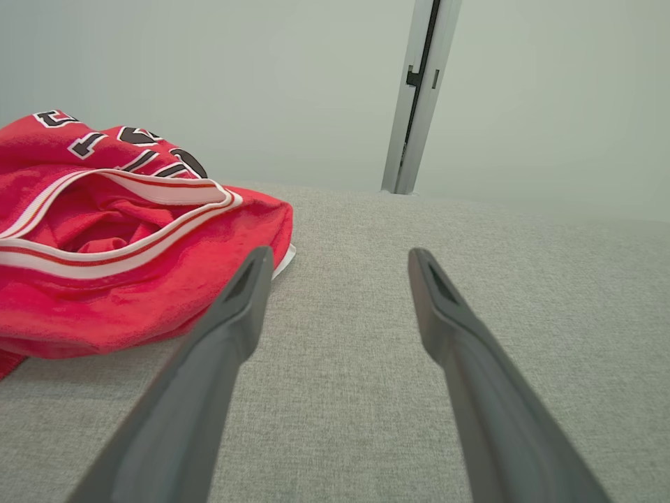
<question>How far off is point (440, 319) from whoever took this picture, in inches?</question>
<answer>3.1</answer>
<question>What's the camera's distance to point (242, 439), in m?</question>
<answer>0.181</answer>
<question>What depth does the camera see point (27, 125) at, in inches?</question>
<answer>8.2</answer>
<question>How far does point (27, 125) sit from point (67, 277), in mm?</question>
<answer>115</answer>
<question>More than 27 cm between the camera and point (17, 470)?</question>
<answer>No</answer>
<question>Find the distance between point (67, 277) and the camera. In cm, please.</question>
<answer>18.0</answer>
